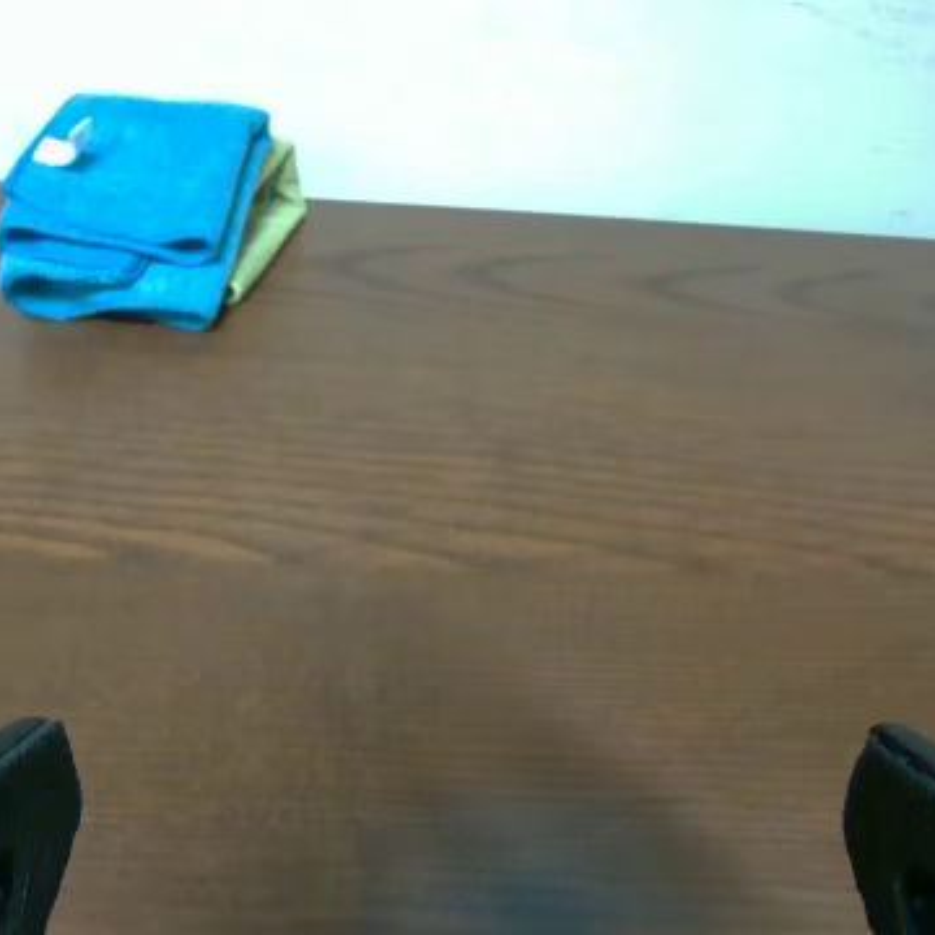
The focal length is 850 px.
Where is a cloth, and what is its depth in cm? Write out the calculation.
Location: (123, 222)
Opposite edges: (8, 202), (249, 219)
Size in the image = √((249 − 8)² + (219 − 202)²) = 242 px
Real size ≈ 12.0 cm
Distance = focal length × real size / size in the image = 850 × 12.0 / 242 = 42.1 cm
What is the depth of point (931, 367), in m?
0.483
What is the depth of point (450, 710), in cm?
28.2
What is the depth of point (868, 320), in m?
0.520
